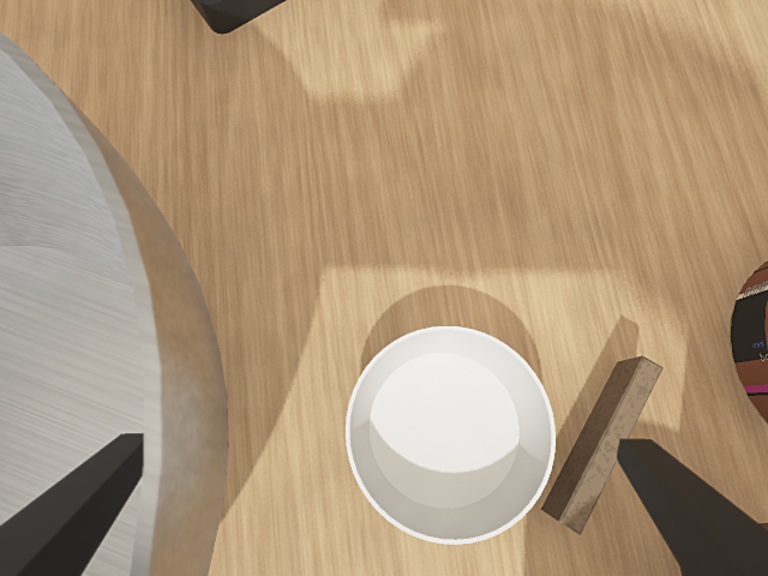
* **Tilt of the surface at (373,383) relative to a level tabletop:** 73°
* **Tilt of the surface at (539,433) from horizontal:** 76°
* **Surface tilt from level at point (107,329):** 0°
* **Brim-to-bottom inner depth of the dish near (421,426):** 2.0 centimetres
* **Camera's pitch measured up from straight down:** 15°
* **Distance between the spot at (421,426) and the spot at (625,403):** 7.0 centimetres
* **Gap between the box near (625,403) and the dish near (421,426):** 1.0 centimetres
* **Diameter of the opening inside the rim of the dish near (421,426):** 6.6 centimetres
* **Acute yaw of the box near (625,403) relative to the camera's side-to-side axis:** 58°
